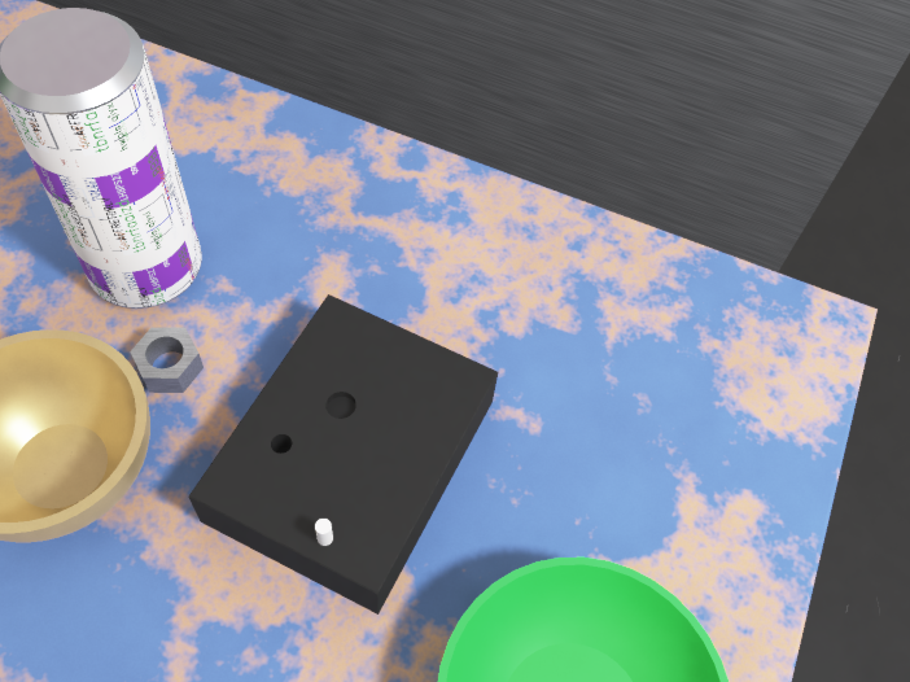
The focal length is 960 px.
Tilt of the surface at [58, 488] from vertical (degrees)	90°
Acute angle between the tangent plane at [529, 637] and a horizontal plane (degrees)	36°
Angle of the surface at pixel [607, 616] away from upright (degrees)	43°
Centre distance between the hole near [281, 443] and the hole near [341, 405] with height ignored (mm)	29 millimetres
